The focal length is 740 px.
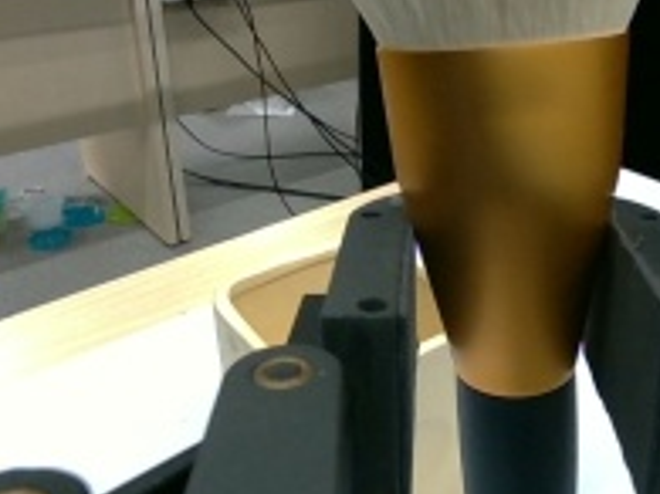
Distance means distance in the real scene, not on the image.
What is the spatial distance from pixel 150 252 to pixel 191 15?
593mm

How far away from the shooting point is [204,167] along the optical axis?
7.501ft

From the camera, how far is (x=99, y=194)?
217.1cm

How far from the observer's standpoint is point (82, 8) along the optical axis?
5.075 ft

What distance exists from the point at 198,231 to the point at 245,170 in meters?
0.370

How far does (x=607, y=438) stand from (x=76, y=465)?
256mm

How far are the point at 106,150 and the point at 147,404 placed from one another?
177.5cm

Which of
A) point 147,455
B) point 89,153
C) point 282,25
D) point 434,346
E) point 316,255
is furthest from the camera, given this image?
point 89,153

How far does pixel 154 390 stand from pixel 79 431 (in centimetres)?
4.1

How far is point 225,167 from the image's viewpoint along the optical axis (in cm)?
228.5

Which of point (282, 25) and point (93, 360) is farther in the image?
point (282, 25)

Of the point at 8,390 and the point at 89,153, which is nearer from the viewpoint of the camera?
the point at 8,390

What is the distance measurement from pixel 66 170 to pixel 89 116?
2.357ft

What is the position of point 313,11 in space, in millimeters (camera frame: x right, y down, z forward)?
(-38, -583, 1817)

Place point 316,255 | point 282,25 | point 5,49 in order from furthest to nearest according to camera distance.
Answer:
1. point 282,25
2. point 5,49
3. point 316,255

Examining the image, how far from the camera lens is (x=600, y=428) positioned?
1.200 ft

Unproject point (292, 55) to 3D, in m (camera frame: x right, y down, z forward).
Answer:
(-0.087, -0.477, 1.843)

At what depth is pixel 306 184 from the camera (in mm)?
2176

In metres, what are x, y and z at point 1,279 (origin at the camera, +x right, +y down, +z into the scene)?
(-0.741, 0.070, 1.823)

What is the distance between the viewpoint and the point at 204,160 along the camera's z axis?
2334 mm

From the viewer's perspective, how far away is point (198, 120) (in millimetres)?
2602

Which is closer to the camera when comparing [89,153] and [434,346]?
[434,346]

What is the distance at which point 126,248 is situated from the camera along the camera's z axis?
1929mm
